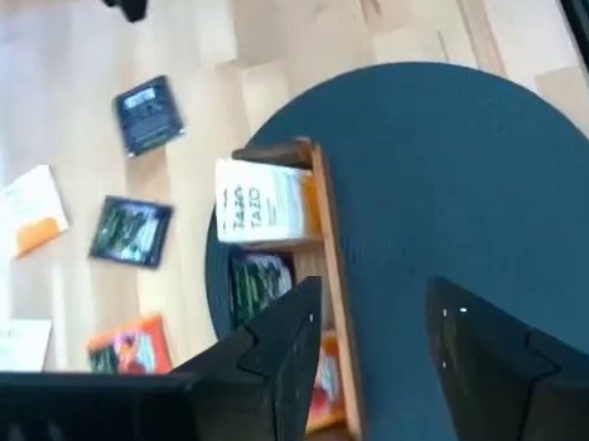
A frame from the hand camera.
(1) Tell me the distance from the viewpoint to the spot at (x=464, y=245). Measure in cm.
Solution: Approximately 35.0 centimetres.
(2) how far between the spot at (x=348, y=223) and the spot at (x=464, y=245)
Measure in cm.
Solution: I get 10.7 centimetres.
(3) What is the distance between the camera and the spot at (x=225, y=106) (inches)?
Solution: Looks like 17.3 inches.
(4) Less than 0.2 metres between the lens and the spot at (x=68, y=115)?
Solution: No
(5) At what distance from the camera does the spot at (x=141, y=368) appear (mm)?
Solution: Maybe 398 millimetres.
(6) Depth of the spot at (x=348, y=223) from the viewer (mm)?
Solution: It's about 380 millimetres away.
